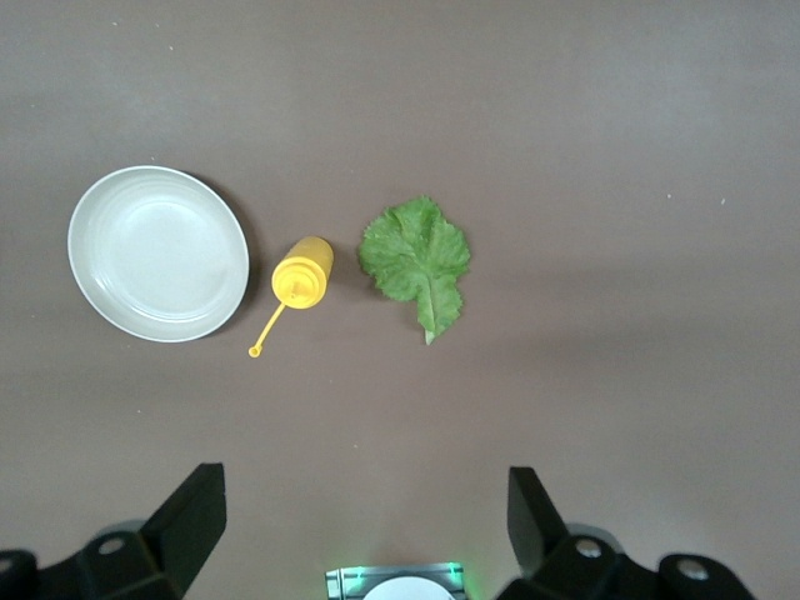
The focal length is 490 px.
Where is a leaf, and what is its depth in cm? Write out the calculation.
Location: (415, 253)
Endpoints: (381, 217), (460, 305)
Size in pixels = √((460 − 381)² + (305 − 217)²) = 118 px
True size ≈ 13.4 cm
Depth = focal length × true size / size in pixels = 490 × 13.4 / 118 = 55.6 cm
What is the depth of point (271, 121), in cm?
52.1
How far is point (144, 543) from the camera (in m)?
0.11
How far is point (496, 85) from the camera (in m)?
0.52
